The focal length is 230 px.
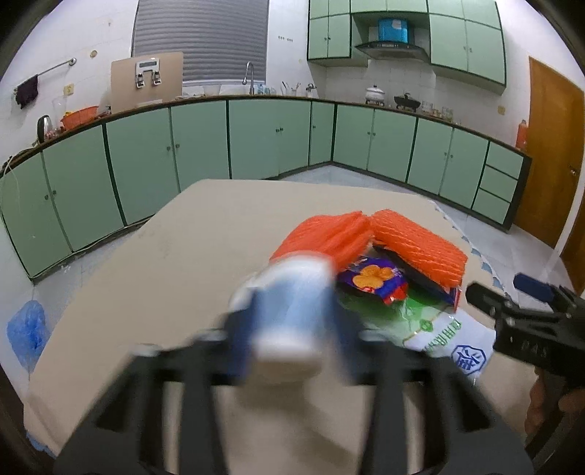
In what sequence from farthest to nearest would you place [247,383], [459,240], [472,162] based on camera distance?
[472,162] > [459,240] > [247,383]

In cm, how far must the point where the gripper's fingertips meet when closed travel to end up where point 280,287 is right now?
1.4

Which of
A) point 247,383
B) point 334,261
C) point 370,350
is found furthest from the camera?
point 334,261

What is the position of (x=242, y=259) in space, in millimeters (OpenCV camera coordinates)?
(-65, 24, 269)

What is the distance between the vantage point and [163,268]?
246mm

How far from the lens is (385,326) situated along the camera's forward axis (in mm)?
181

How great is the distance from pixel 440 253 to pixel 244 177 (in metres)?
1.744

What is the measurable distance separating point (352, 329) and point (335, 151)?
2670mm

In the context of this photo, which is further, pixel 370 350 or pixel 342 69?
pixel 342 69

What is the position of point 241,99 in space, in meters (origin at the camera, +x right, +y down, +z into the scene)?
(-0.401, -1.046, 1.412)

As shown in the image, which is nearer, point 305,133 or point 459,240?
point 459,240

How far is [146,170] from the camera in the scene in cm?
115.6

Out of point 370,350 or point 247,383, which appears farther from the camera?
point 247,383

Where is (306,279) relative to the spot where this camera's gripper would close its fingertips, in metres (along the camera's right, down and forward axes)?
(0.008, -0.009, 0.014)

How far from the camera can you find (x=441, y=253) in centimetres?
20.1

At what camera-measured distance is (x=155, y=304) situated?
0.653 ft

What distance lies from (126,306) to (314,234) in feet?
0.725

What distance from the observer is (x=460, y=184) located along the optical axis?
1639 mm

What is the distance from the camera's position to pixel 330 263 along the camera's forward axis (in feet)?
0.605

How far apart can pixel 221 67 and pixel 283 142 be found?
1.017 metres

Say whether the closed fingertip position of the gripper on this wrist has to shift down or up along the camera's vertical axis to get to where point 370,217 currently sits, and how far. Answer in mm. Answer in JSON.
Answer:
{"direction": "up", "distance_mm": 62}

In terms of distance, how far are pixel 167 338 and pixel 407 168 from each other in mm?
2336

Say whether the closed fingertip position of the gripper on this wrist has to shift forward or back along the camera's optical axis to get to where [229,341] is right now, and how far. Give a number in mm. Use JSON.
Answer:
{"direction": "back", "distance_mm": 53}

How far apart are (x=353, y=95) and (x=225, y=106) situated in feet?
6.439

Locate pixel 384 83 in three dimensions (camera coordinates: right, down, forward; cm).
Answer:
(110.1, -193.6, 213.3)

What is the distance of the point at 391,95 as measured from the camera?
2161 mm

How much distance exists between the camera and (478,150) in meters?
1.379
